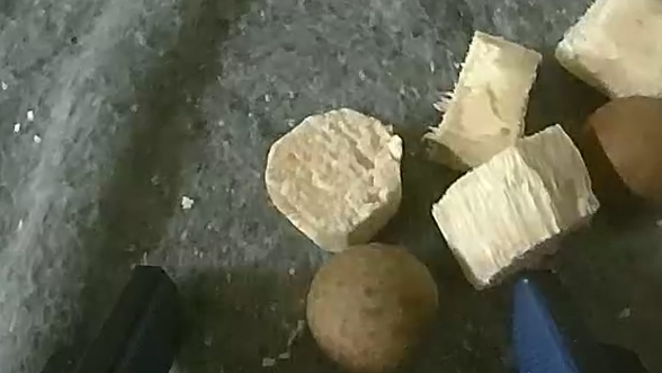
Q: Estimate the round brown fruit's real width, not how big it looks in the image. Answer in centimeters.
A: Around 2.0 centimetres, I'd say.
